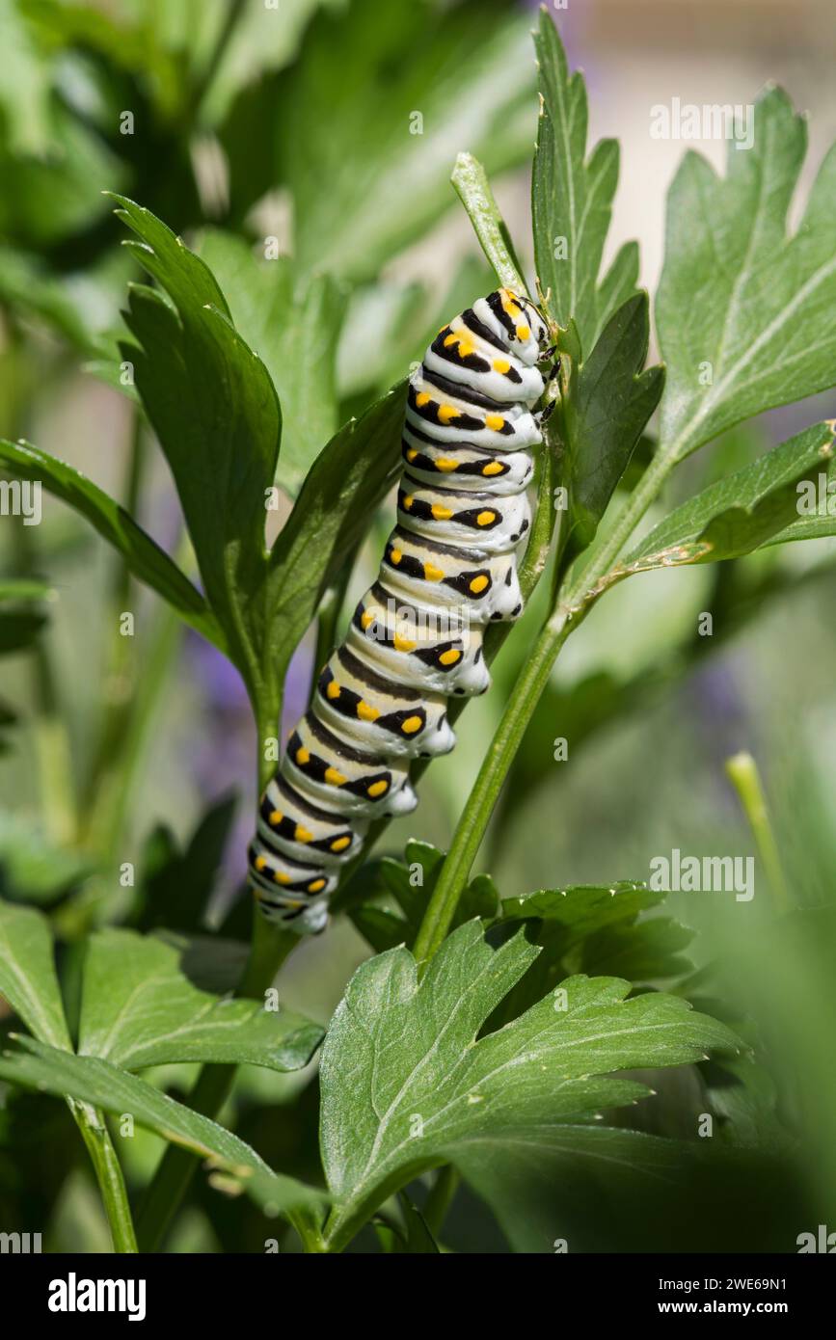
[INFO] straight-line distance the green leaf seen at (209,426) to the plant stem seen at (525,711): 30 mm
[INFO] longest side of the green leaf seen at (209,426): 34 mm
